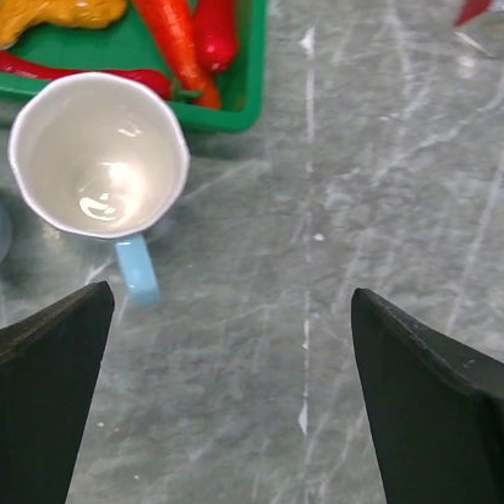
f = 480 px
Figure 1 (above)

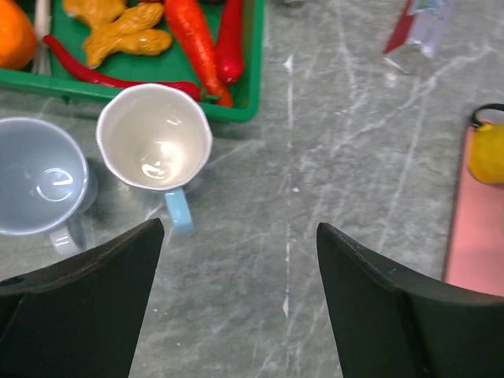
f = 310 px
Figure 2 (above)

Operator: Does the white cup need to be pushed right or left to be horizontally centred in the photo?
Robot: Right
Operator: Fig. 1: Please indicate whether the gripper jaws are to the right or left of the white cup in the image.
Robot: Right
